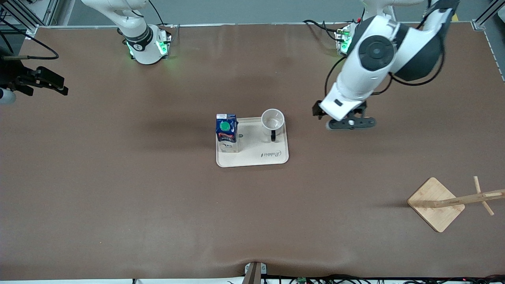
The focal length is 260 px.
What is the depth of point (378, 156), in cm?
109.2
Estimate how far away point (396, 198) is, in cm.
103.3
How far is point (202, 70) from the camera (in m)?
1.264
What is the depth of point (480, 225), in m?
0.991
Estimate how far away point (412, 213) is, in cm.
100.9
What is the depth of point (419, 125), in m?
1.144
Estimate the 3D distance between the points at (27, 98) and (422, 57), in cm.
157.7
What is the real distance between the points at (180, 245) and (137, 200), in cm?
25.5
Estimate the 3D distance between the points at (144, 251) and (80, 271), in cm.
23.9
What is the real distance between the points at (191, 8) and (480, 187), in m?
2.520
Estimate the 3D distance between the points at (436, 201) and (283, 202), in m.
0.598
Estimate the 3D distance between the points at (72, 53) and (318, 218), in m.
1.428
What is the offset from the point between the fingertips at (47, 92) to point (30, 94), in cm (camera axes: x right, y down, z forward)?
-4.2, 0.6, -0.3
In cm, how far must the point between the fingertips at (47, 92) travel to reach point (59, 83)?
8.9
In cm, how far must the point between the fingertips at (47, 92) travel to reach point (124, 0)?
46.5
